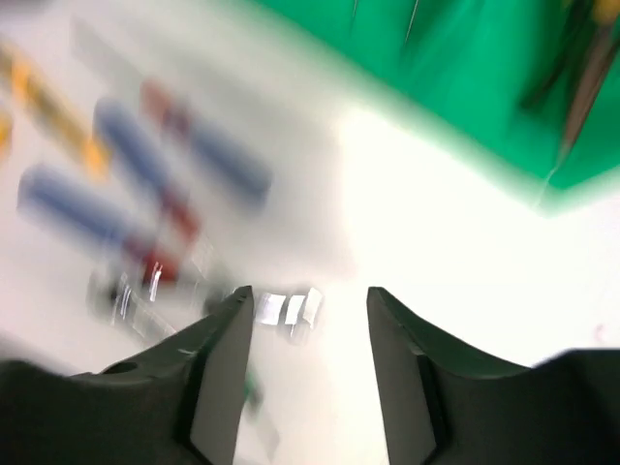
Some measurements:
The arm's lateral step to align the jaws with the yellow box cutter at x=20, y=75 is 193 mm to the left.
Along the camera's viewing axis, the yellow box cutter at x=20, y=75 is 252 mm out.
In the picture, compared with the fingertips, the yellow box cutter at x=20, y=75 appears higher.
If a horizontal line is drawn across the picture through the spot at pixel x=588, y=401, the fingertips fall above it.
